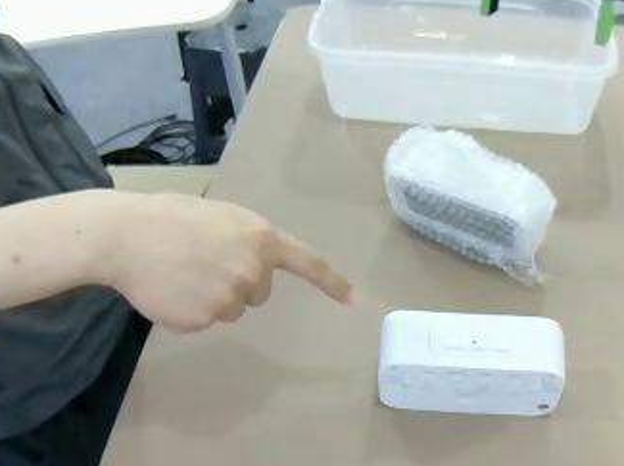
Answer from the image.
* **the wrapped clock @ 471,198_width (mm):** 96
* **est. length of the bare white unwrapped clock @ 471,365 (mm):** 131
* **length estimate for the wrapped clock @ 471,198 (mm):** 155
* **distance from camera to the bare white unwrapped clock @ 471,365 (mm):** 479
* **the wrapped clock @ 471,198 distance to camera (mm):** 572
